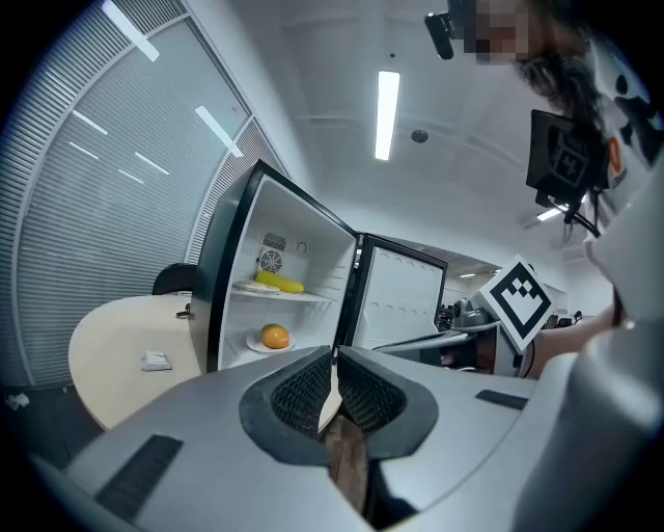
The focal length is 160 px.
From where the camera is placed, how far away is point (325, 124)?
81.55 inches

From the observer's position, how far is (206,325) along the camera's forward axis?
228mm

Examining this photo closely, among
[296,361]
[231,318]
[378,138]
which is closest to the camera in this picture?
[296,361]

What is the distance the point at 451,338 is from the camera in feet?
0.42

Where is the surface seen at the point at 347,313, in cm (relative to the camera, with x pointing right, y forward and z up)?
(4.7, 51.4, -15.8)

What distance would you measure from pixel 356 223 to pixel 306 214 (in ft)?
8.64

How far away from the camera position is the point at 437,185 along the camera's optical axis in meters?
2.65

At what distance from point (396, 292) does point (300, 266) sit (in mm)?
383

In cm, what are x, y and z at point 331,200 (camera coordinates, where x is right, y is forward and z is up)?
(-3.2, 303.0, 134.8)

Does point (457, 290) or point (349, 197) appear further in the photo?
point (457, 290)

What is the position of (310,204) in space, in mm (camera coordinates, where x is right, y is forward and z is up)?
(-54, 363, 151)

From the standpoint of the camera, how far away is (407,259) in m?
0.56

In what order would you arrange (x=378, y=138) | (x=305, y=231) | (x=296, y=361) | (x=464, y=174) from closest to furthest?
(x=296, y=361) < (x=305, y=231) < (x=378, y=138) < (x=464, y=174)

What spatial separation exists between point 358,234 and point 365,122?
8.377 ft

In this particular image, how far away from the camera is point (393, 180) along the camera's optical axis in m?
2.81

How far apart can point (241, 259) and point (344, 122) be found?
2.80 m

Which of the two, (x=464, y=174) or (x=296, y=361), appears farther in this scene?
(x=464, y=174)

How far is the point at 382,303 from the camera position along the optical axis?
0.53 meters

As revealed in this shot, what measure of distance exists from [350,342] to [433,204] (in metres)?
3.24

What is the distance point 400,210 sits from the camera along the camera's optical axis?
9.064 feet

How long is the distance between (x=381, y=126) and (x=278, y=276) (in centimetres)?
202.1

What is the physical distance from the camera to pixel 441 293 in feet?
1.89
